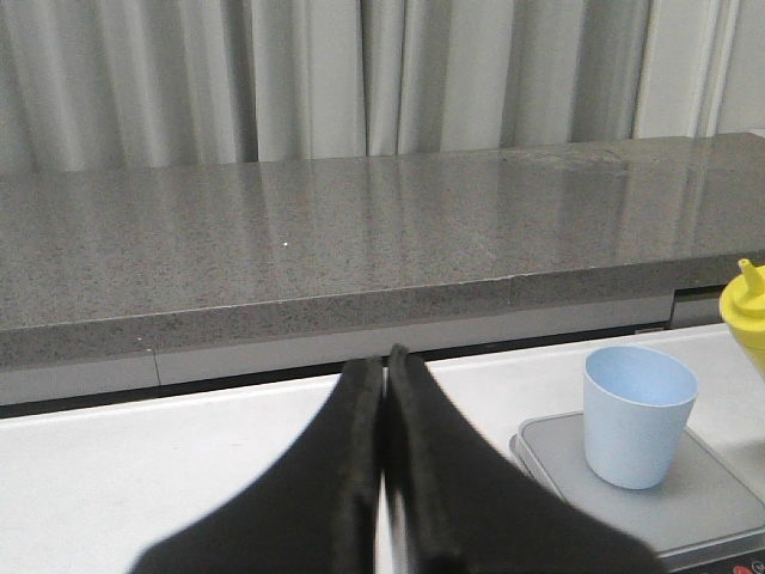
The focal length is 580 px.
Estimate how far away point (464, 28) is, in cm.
117.1
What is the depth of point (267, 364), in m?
0.621
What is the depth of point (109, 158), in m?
1.121
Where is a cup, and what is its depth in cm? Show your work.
Position in the image: (641, 391)
Edges: (634, 488), (643, 348)
Apparent span = sqrt((643 - 634)^2 + (488 - 348)^2) = 140 px
True span: about 10.1 cm
Distance from the camera = focal length * true span / apparent span = 580 * 10.1 / 140 = 41.8 cm
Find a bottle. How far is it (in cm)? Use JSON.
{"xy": [742, 299], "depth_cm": 41.9}
